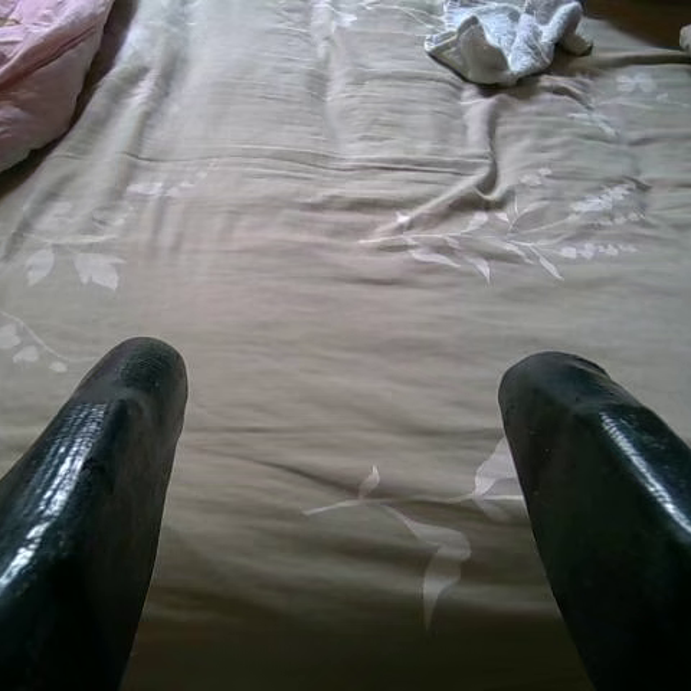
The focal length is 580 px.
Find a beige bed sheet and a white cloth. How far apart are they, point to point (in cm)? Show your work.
Beige bed sheet: at (354, 229), depth ≈ 47.6 cm
White cloth: at (498, 42), depth ≈ 61.7 cm
Offset in the image plane ≈ 28.2 cm
Depth offset = 61.7 - 47.6 = 14.1 cm
Straight-line distance = sqrt(offset in the image plane^2 + depth offset^2) = sqrt(28.2^2 + 14.1^2) = 31.5 cm
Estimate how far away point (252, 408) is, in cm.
36.8
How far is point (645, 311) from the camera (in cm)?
43.9
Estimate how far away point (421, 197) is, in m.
0.505
